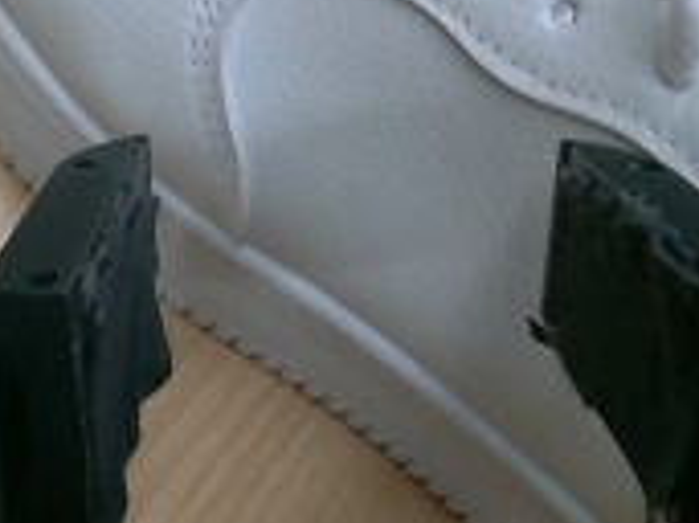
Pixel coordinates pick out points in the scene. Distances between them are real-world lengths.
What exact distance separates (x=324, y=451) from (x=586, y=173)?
0.087 m

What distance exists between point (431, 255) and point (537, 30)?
36 millimetres

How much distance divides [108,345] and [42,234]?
0.040 feet

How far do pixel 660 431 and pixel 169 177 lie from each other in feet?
0.277

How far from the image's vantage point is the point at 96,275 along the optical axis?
8.0 centimetres

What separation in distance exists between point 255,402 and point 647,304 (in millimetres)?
96

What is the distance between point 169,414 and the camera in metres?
0.160

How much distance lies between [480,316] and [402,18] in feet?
0.148

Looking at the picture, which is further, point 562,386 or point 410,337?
point 410,337

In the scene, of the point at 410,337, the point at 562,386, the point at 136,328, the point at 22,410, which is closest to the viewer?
the point at 22,410

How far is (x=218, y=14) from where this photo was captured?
0.128m

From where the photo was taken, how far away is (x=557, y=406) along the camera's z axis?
0.125 metres

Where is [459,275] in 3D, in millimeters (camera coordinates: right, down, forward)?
(16, 2, 133)

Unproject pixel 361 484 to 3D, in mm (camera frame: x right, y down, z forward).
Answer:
(2, 42, 172)

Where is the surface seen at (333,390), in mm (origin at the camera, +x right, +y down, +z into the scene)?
(-3, 23, 165)

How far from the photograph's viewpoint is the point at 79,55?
0.441ft

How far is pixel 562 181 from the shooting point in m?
0.110

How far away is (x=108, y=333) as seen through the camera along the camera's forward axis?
8.3 cm

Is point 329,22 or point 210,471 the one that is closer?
point 329,22

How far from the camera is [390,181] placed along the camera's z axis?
0.131 meters

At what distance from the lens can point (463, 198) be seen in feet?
0.419

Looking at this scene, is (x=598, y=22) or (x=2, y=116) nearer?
(x=598, y=22)

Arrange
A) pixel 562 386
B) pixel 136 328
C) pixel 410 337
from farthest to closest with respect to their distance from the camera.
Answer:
pixel 410 337
pixel 562 386
pixel 136 328
